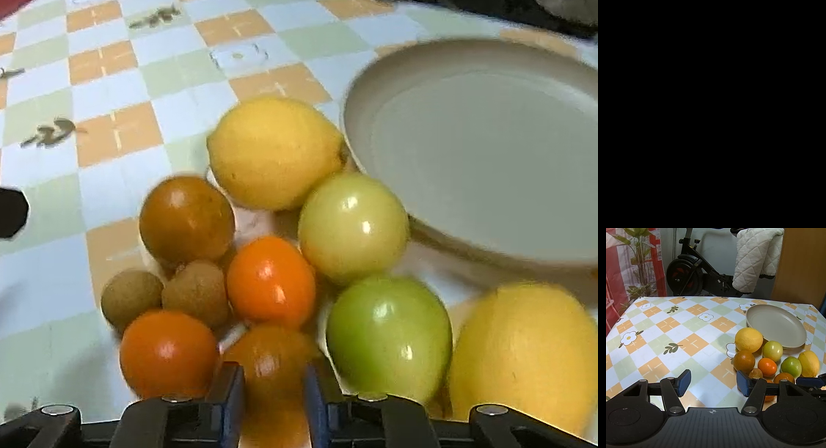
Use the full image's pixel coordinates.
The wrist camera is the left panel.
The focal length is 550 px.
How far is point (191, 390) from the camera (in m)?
0.185
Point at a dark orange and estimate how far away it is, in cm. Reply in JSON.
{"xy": [273, 378], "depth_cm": 16.3}
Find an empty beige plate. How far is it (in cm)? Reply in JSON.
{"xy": [513, 151], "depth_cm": 28.4}
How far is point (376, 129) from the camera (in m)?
0.301
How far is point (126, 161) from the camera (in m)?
0.317
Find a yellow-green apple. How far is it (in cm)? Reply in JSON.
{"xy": [353, 228], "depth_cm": 21.7}
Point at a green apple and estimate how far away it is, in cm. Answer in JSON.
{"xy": [389, 338], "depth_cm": 18.0}
